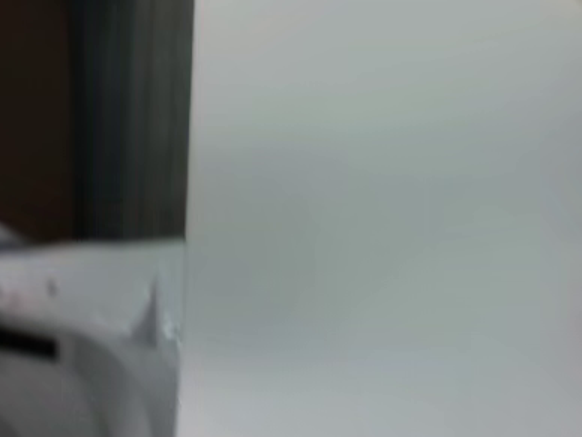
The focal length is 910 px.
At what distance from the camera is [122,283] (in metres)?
0.88

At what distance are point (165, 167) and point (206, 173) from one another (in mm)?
983

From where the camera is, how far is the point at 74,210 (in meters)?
1.25

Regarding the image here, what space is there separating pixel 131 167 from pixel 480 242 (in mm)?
1065

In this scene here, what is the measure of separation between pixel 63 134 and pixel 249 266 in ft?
3.37

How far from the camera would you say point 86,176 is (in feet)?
4.30

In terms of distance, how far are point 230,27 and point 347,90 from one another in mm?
52

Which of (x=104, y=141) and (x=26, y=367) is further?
(x=104, y=141)

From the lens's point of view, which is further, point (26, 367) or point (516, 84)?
point (26, 367)

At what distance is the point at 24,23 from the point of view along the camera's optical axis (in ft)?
4.07

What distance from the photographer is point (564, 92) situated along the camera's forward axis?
0.28m

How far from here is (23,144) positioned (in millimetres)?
1168

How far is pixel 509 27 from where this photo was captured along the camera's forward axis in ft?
0.95

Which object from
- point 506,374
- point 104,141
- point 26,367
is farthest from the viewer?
point 104,141

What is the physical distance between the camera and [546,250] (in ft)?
0.87

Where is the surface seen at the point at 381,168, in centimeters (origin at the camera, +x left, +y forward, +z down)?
(-2.9, 29.1, -1.6)

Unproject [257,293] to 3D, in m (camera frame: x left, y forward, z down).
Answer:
(0.011, 0.292, 0.024)

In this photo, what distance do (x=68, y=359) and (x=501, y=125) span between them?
52.1 cm

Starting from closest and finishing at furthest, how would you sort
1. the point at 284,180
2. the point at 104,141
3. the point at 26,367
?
the point at 284,180 → the point at 26,367 → the point at 104,141

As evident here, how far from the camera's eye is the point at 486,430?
0.843 ft

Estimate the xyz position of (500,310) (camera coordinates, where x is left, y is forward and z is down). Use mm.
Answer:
(-62, 265, 27)

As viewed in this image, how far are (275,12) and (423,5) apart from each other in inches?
2.08

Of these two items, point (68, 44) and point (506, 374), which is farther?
point (68, 44)
